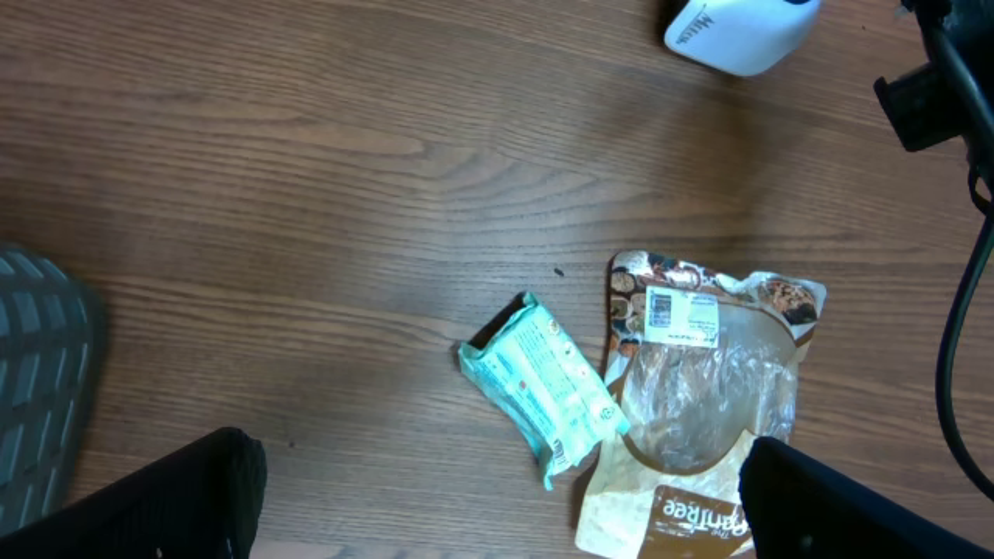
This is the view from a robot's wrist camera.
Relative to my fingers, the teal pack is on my right.
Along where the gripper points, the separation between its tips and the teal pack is 20.6 centimetres.
